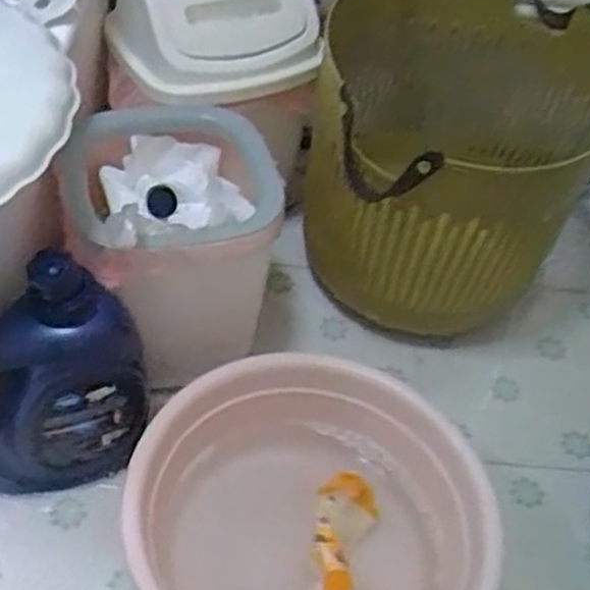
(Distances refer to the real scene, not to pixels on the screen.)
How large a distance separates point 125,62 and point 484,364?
59.7cm

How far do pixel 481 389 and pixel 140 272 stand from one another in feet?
1.64

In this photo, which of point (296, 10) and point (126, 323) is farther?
point (296, 10)

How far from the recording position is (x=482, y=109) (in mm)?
1236

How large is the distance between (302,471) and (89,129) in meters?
0.47

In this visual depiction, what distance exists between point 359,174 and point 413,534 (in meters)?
0.39

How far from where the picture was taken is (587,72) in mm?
1122

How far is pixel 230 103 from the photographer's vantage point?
1.00m

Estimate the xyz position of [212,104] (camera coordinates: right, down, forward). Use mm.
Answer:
(-99, -226, 970)

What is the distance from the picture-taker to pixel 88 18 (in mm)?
1014

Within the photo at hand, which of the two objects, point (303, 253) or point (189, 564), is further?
point (303, 253)

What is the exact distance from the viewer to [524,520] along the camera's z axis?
3.155 feet

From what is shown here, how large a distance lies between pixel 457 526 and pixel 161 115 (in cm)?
56.7

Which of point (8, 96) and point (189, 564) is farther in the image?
point (189, 564)

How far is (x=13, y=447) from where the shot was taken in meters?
0.83

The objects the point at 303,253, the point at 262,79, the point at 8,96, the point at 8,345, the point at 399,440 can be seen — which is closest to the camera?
the point at 8,96

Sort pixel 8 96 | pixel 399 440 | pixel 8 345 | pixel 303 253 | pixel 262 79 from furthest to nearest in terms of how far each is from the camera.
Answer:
pixel 303 253
pixel 262 79
pixel 399 440
pixel 8 345
pixel 8 96

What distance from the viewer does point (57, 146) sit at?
683 mm

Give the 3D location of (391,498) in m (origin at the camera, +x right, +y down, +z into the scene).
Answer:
(0.104, 0.220, 0.891)

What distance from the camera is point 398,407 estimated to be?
0.89m

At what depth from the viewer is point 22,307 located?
76.0 cm

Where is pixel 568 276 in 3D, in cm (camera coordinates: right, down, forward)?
(40.0, -2.7, 123.2)

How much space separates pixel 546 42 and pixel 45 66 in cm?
72.3
